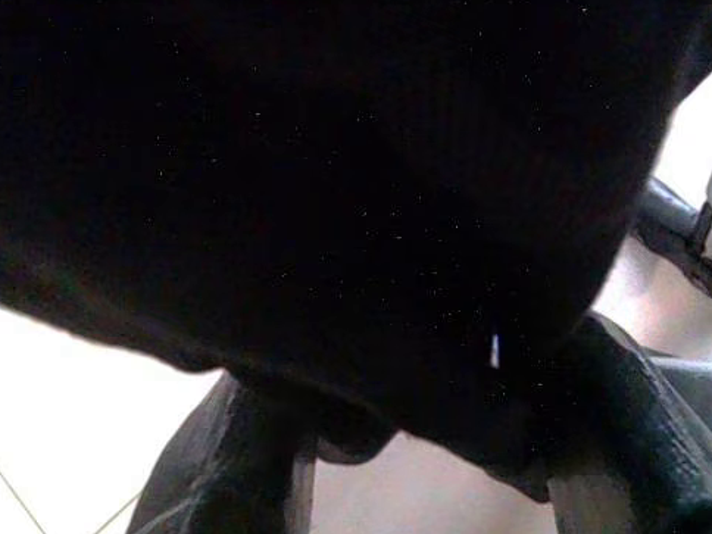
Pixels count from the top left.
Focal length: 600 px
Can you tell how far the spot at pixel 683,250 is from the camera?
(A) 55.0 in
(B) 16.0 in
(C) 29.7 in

(C) 29.7 in

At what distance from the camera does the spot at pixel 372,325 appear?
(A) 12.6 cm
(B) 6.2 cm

(B) 6.2 cm

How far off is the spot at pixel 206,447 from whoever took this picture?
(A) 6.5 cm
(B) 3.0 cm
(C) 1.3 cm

(A) 6.5 cm

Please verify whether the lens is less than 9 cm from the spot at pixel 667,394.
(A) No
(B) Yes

(B) Yes

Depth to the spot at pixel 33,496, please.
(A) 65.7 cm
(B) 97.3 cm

(A) 65.7 cm

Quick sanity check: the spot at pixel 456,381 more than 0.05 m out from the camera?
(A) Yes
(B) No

(A) Yes

